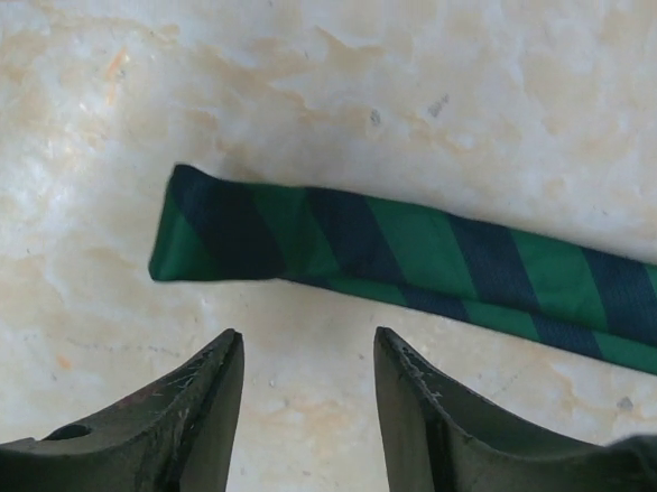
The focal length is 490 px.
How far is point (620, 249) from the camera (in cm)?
20.2
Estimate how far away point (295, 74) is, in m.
0.191
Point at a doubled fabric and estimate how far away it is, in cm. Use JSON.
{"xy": [605, 307], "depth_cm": 19.2}
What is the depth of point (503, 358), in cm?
21.0
